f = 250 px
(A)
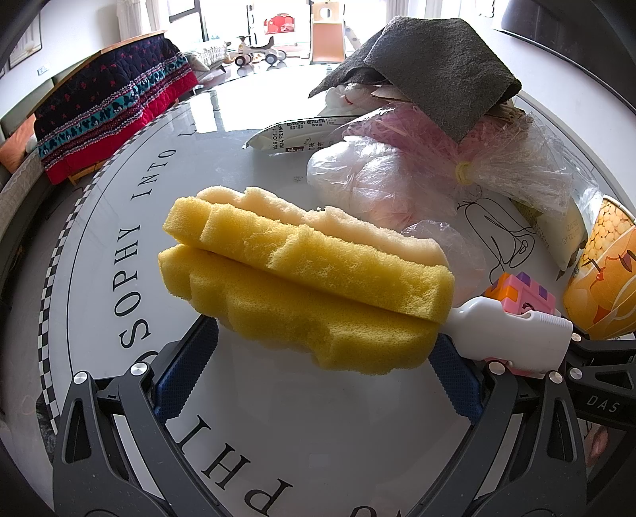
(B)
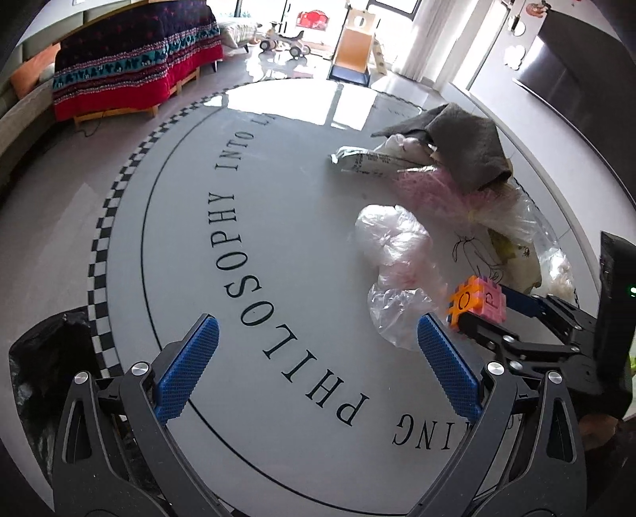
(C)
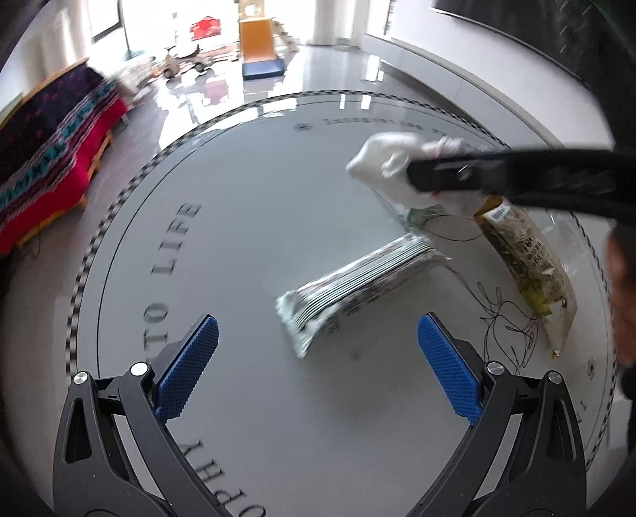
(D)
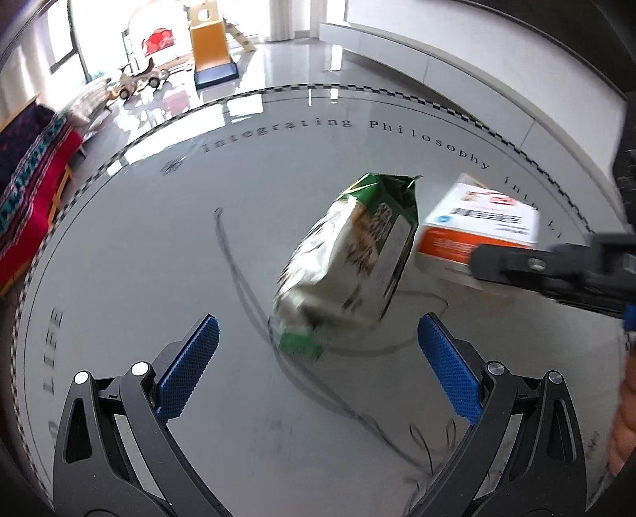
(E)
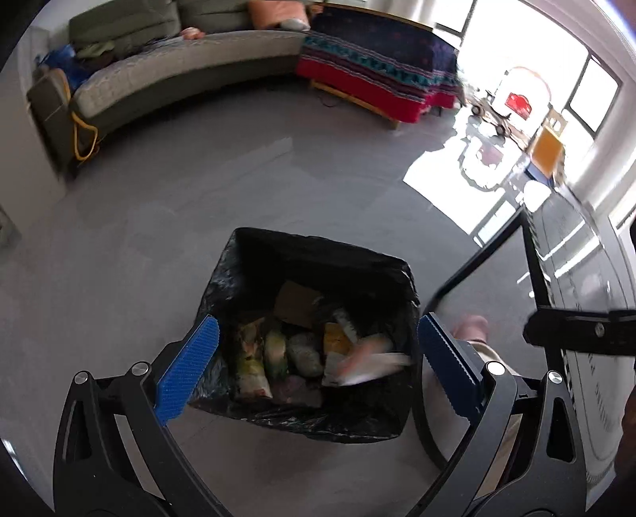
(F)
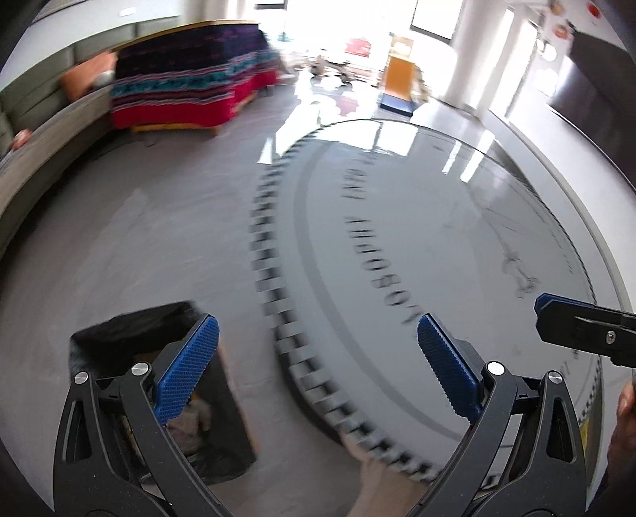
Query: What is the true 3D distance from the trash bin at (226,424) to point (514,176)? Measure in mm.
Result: 902
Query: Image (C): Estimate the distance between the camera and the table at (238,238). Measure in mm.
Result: 211
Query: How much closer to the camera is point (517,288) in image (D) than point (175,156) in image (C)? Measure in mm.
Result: 184
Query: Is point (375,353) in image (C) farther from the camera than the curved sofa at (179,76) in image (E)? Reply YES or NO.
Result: NO.
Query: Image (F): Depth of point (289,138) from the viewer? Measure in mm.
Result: 1274
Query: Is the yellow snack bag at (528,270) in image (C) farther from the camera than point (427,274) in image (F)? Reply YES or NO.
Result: NO.
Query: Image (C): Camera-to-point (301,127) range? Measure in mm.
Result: 315
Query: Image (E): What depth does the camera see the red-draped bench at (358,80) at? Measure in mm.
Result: 1175
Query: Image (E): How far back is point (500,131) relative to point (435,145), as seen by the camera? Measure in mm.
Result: 658
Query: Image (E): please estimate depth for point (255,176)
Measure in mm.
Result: 857
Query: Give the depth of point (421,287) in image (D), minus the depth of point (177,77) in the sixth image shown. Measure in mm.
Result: -723
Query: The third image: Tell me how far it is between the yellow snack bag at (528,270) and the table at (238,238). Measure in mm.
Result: 282
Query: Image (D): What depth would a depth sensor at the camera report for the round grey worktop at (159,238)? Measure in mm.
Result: 164
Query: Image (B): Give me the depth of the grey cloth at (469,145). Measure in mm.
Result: 192
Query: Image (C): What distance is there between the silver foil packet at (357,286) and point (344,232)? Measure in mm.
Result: 71
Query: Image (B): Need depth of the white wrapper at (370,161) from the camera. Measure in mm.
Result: 244
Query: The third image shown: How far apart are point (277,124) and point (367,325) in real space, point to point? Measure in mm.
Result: 295
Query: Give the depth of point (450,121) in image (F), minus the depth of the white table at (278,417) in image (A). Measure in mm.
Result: 2152
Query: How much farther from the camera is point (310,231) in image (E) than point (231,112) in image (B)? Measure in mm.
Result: 462
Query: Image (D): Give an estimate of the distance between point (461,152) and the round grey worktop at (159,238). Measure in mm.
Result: 318
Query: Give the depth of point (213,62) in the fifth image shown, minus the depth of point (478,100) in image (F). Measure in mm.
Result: -1667
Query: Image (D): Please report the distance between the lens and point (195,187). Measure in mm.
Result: 192
